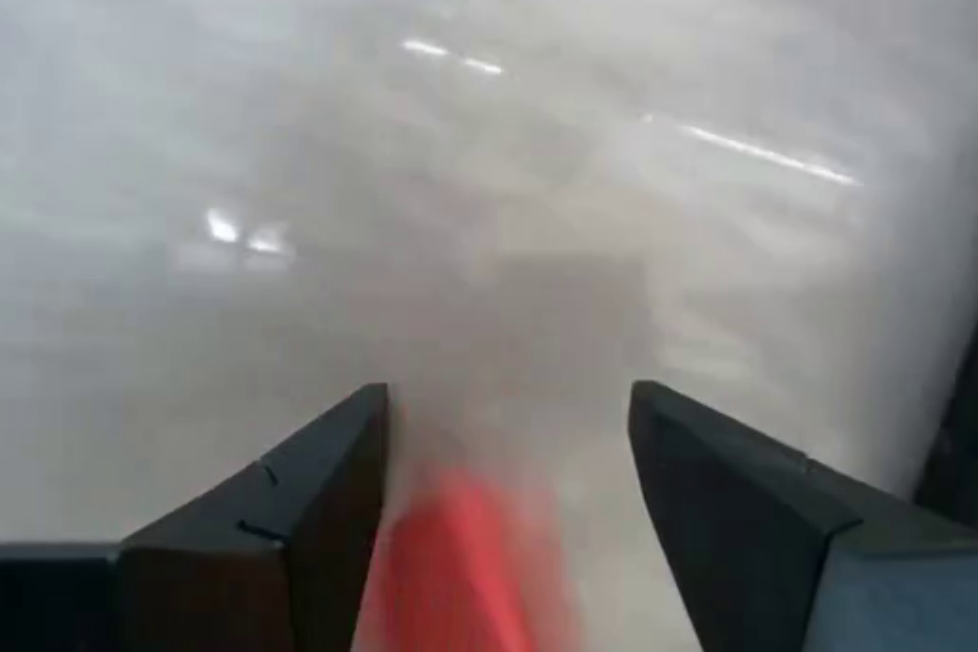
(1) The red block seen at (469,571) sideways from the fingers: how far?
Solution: 0.010 metres left.
